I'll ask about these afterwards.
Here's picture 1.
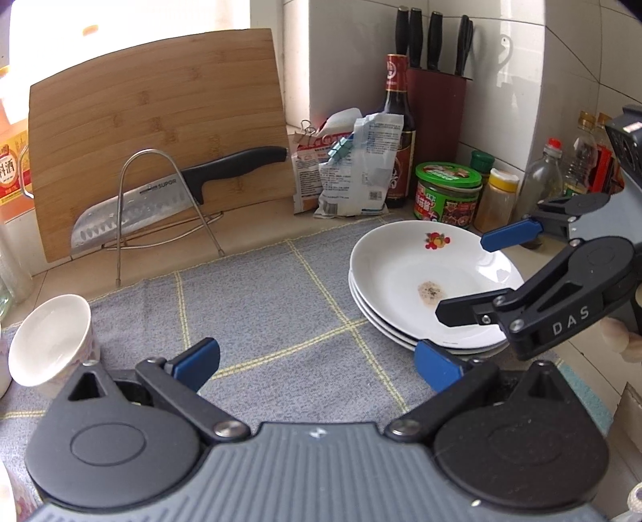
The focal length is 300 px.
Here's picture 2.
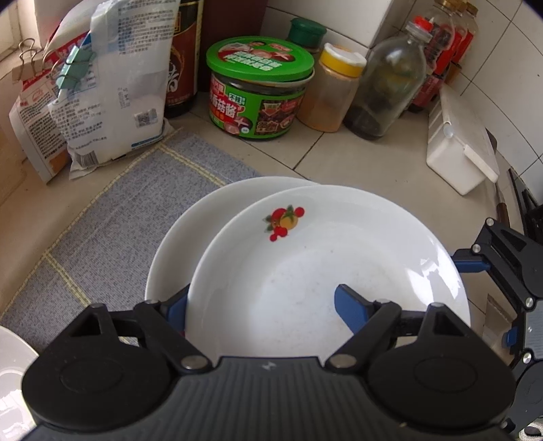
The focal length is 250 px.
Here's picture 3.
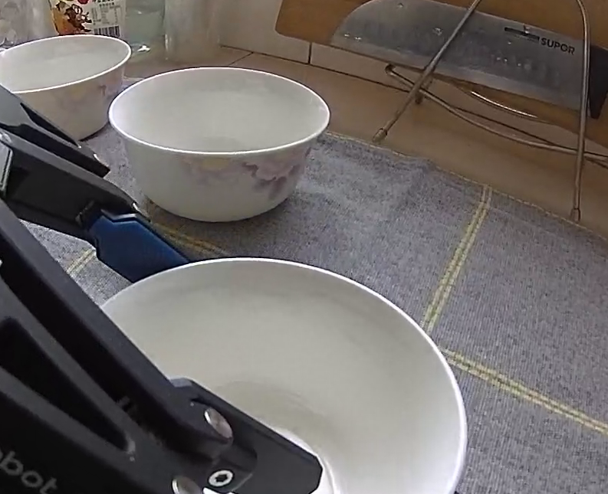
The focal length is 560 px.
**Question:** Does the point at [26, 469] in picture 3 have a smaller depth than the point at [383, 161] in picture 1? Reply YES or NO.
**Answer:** YES

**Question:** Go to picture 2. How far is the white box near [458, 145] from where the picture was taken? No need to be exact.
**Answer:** 25 centimetres

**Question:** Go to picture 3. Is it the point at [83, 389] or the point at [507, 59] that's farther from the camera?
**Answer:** the point at [507, 59]

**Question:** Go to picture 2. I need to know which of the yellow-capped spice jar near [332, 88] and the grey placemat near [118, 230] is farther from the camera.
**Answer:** the yellow-capped spice jar

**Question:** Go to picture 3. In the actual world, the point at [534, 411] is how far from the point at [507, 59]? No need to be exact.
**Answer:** 23 centimetres

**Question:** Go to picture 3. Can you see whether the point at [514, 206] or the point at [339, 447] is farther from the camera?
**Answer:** the point at [514, 206]

